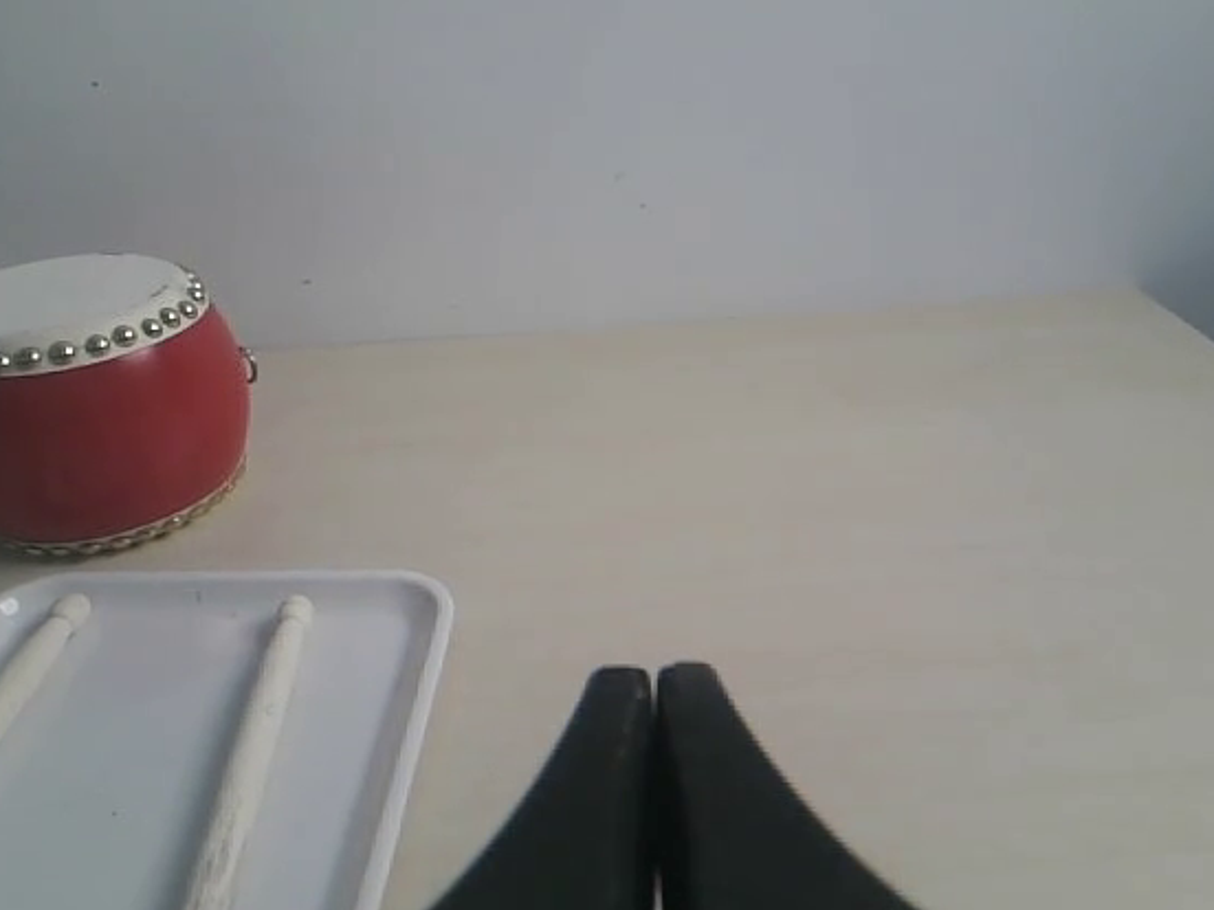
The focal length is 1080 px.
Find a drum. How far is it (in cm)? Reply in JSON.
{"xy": [95, 376], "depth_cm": 44.5}
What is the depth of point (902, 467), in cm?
53.4
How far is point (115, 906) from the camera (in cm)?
32.7
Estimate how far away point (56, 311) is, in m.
0.461
